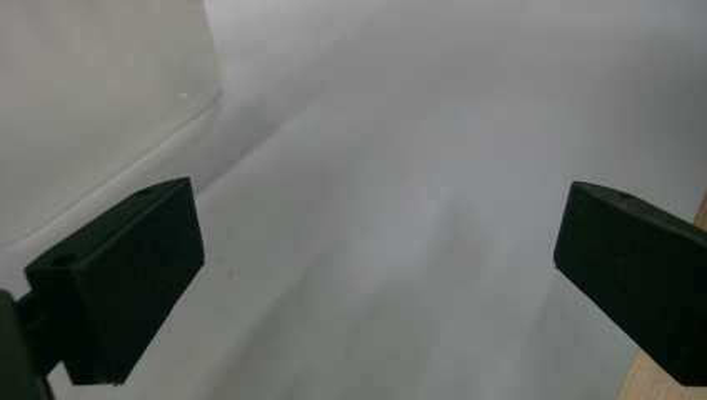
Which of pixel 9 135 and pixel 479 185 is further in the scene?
pixel 479 185

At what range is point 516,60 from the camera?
0.206 meters

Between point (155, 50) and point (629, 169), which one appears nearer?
point (155, 50)

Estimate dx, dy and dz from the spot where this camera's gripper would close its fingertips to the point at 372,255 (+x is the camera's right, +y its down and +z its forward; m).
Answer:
(-0.003, 0.019, 0.028)

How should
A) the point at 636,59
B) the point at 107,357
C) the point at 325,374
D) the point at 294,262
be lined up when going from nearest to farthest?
the point at 107,357, the point at 325,374, the point at 294,262, the point at 636,59

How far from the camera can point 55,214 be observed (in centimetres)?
14.7

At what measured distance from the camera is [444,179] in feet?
0.524

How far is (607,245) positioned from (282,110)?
0.152m

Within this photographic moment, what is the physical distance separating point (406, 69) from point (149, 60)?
127mm

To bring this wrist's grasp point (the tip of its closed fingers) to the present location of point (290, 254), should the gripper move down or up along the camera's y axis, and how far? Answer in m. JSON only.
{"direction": "down", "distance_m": 0.019}

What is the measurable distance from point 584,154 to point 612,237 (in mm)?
116

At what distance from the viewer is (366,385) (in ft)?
0.376

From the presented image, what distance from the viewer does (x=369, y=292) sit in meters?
0.132

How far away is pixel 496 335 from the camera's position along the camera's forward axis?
0.403 feet

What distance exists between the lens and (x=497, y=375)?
11.6 cm

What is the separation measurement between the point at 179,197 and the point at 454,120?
0.451ft

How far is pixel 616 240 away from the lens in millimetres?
70

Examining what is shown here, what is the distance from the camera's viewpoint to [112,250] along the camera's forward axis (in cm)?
6.4

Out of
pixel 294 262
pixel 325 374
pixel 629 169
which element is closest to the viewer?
pixel 325 374

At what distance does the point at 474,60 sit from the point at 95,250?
0.670ft

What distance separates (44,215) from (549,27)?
284 millimetres

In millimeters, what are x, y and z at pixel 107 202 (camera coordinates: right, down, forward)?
(-105, 1, 153)

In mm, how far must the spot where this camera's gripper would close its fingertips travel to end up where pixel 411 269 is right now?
36

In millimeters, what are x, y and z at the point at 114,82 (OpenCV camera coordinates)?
(-90, -44, 135)

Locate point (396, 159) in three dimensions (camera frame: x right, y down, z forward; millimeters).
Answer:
(19, -19, 166)

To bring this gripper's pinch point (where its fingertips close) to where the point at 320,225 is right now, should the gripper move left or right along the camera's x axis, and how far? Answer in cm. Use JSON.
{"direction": "left", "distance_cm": 2.3}

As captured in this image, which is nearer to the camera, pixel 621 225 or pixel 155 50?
pixel 621 225
